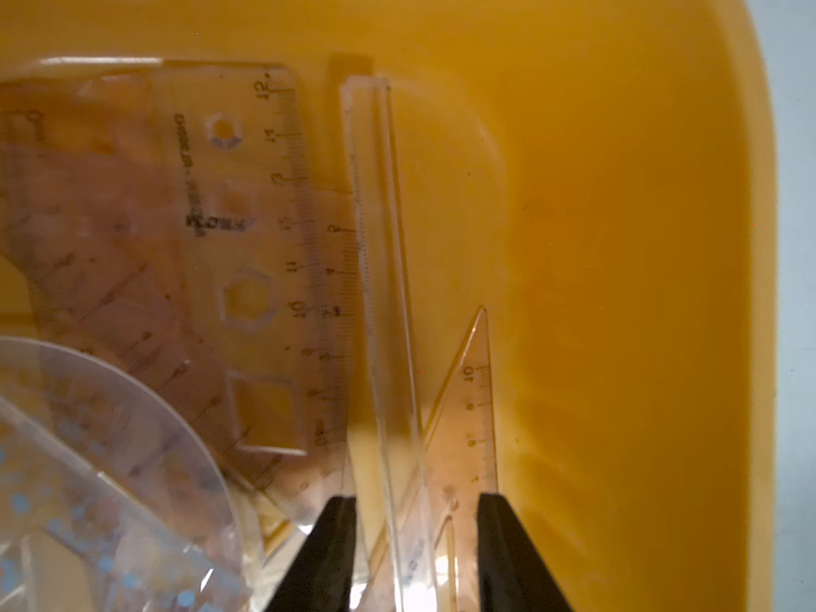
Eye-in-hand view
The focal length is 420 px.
1. For the fingers to point straight at the ruler near (141, 192), how much horizontal and vertical travel is needed?
Left 64 mm, then up 60 mm
2. how far away is the ruler near (141, 192) from the camera in this shot
96 mm
